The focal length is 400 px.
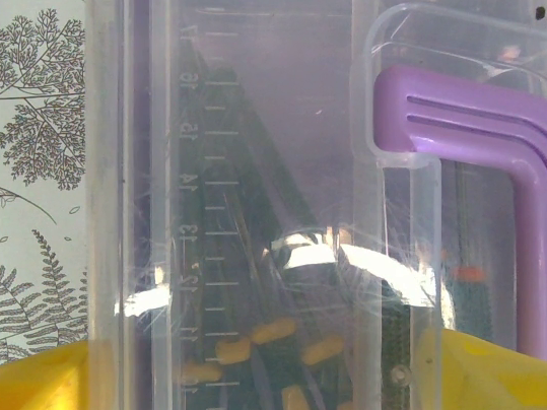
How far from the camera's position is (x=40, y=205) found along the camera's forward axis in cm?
19.3

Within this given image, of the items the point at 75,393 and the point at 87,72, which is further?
the point at 87,72

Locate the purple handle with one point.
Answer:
[497,129]

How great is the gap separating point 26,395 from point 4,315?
15.7 centimetres

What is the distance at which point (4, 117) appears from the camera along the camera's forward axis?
192 millimetres

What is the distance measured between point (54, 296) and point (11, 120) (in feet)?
0.299

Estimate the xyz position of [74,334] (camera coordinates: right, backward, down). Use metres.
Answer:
(-0.101, -0.194, 0.065)

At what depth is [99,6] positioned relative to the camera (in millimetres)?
192

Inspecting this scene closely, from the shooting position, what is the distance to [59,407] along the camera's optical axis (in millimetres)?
74

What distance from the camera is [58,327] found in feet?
0.633

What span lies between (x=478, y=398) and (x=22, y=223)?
0.668 ft

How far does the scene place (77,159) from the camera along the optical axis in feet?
0.641

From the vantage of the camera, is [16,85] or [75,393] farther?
[16,85]

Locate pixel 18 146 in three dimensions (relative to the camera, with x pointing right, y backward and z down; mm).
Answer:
(-128, -192, -29)

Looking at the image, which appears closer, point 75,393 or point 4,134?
point 75,393

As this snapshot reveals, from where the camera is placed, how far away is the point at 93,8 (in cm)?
19.5

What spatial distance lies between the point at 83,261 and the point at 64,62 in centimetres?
10.1

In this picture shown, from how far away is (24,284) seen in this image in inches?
7.54
